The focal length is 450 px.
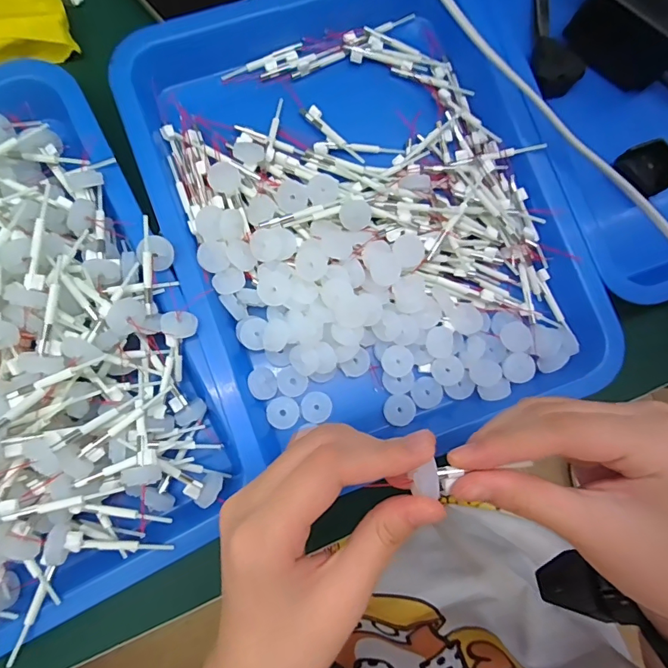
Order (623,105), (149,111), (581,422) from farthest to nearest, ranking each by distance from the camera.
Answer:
1. (623,105)
2. (149,111)
3. (581,422)

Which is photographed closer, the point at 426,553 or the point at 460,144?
the point at 460,144

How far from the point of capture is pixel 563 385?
0.309 meters

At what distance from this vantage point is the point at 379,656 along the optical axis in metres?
0.309

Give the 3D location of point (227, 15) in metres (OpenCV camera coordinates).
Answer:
(-0.076, -0.226, 0.324)

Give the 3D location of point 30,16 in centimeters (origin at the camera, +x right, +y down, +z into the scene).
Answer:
(-20.6, -21.5, 30.7)

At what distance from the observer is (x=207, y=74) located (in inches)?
12.87

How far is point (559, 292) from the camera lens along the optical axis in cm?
31.6

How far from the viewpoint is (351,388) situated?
0.998 ft

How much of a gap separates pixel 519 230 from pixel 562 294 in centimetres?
5.4

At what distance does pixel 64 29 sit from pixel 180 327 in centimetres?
23.0

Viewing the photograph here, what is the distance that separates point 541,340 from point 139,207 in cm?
28.0

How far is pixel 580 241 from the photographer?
0.305 m

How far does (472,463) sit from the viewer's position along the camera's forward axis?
179mm

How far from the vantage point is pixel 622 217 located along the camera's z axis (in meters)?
0.306

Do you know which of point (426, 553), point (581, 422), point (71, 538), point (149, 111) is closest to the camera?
point (581, 422)

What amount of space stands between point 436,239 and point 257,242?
0.118 meters

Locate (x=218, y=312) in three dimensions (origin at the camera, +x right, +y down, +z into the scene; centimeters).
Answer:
(-7.4, -1.3, 28.4)

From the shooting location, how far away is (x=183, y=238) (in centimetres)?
28.5

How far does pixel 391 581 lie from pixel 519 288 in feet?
0.936

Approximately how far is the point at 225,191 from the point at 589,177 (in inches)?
9.66

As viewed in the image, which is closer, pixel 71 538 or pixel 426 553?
pixel 71 538

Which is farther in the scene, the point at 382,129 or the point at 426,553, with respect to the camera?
the point at 426,553
